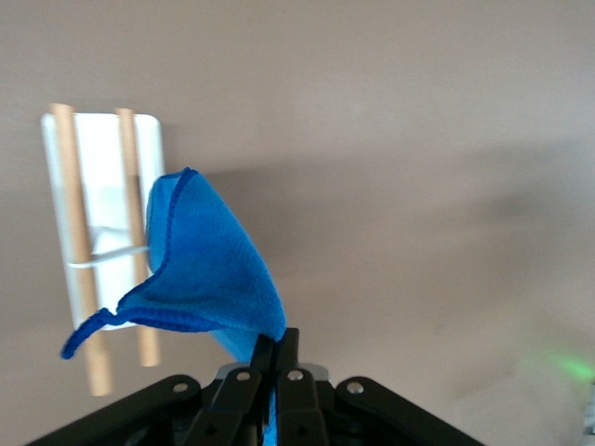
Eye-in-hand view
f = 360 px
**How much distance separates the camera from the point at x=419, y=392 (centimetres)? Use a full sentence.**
Seen from the camera, the point at x=419, y=392 lies at a depth of 65.1 cm.

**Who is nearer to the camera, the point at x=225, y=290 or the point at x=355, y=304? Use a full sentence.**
In this photo, of the point at x=225, y=290 and the point at x=355, y=304, the one closer to the camera is the point at x=225, y=290.

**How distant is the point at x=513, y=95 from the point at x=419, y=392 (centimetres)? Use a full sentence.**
The Euclidean distance from the point at x=419, y=392 to the point at x=513, y=95 measures 54.9 cm.

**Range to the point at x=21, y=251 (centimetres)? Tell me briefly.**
The depth of the point at x=21, y=251 is 36.3 cm.

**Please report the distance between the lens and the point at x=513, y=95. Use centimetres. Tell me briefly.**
The point at x=513, y=95 is at a depth of 61.2 cm.

